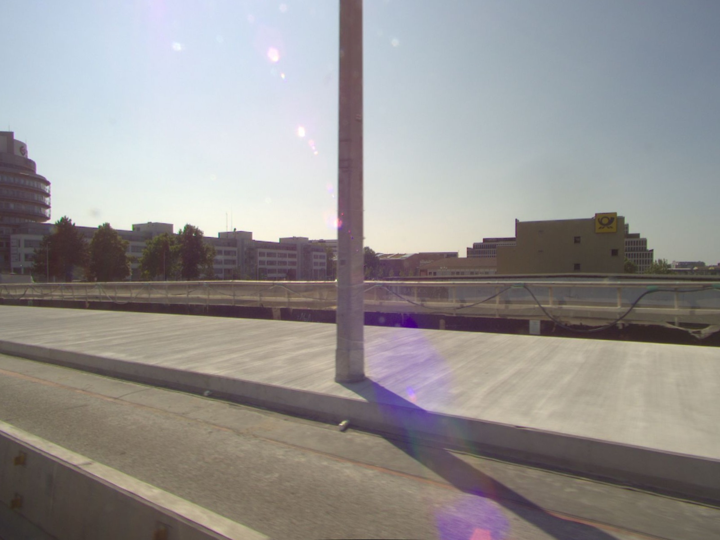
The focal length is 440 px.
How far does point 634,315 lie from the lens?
854 centimetres

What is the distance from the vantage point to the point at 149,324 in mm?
12499

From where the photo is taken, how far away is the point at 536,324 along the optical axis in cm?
957

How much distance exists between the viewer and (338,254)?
221 inches

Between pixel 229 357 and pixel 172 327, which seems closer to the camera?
pixel 229 357

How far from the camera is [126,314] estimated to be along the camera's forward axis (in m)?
15.6

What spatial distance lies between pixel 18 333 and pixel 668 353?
46.3 ft

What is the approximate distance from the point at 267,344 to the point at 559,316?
20.0 feet

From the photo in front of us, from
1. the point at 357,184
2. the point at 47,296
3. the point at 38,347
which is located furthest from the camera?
the point at 47,296

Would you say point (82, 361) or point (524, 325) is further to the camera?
point (524, 325)

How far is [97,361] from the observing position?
7.99 meters

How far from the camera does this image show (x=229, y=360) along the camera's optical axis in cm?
727

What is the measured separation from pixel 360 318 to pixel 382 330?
15.5ft

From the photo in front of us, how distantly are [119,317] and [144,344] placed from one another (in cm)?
654

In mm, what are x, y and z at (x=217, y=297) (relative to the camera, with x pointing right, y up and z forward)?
(-4947, -924, 15397)

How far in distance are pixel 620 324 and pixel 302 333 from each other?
21.9ft

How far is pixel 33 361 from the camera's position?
8867 millimetres

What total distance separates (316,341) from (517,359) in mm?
3922

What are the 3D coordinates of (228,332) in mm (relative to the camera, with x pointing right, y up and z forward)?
(-3081, -1416, 10378)

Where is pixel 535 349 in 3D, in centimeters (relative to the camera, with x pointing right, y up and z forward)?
(305, -132, 758)

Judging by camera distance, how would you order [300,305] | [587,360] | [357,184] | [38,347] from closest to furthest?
[357,184], [587,360], [38,347], [300,305]

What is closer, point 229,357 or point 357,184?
point 357,184

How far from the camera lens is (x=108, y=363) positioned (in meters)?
7.79
